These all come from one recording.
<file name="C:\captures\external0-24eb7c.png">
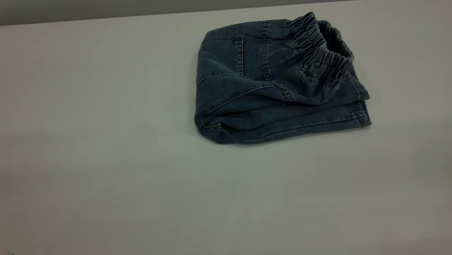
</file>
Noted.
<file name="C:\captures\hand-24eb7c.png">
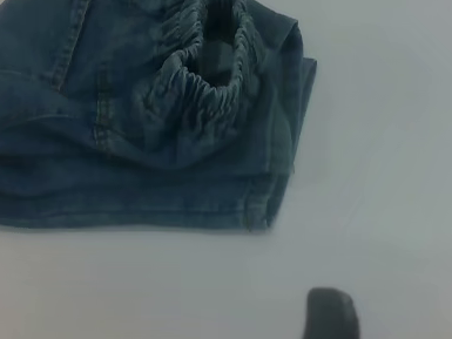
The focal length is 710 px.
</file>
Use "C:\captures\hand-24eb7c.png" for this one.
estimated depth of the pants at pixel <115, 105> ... 53cm
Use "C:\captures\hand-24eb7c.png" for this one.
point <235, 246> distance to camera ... 49cm
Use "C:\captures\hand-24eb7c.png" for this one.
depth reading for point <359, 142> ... 55cm
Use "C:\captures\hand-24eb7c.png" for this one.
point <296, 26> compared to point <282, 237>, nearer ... point <282, 237>
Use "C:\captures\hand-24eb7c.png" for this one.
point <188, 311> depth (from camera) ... 46cm
